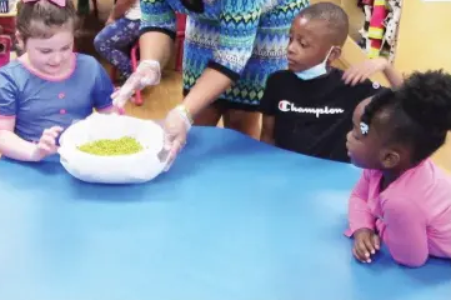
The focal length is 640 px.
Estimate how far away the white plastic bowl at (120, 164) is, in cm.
150.6
